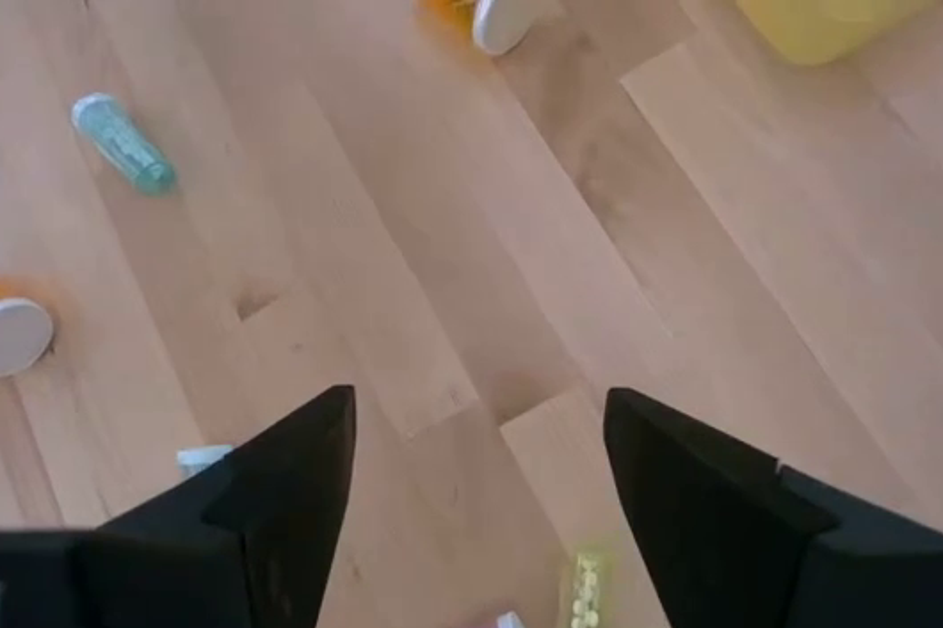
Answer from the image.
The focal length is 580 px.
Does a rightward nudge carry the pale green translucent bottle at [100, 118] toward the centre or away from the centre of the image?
Toward the centre
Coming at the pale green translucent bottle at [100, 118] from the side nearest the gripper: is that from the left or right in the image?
Right
